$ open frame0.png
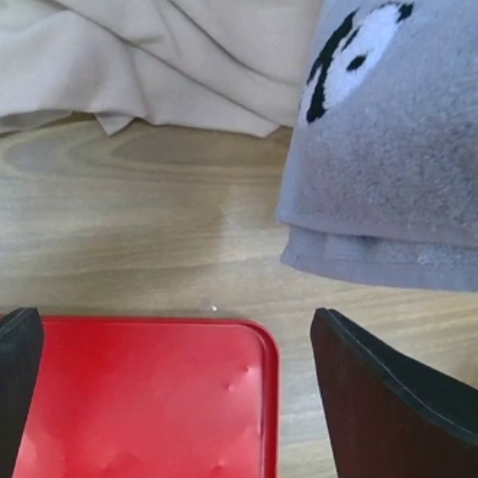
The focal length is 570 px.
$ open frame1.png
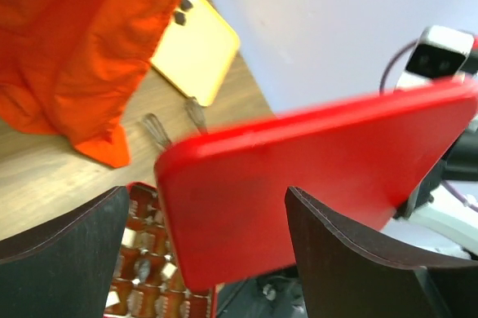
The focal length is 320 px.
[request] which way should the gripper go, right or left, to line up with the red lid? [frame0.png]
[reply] left
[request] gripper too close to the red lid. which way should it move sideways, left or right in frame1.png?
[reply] left
